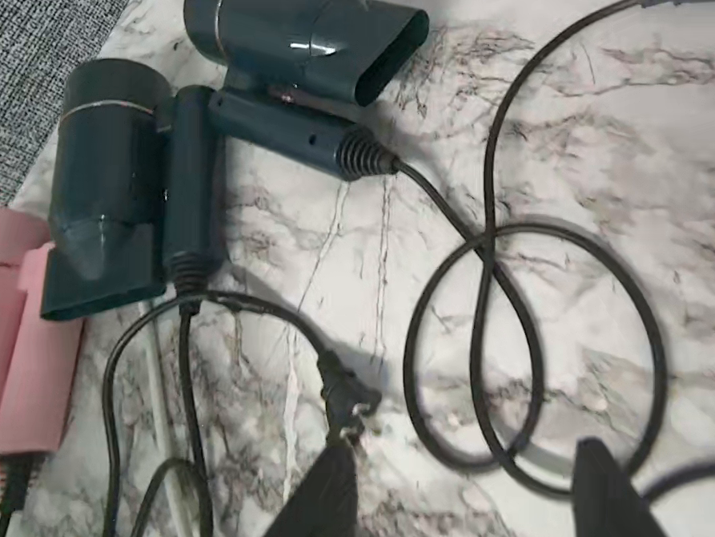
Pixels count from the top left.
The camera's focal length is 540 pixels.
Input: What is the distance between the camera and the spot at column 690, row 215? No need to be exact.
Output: 0.21 m
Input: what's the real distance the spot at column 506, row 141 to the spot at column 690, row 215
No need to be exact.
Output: 0.10 m
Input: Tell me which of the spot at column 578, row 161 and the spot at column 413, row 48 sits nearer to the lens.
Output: the spot at column 578, row 161
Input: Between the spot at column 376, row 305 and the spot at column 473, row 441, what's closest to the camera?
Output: the spot at column 473, row 441
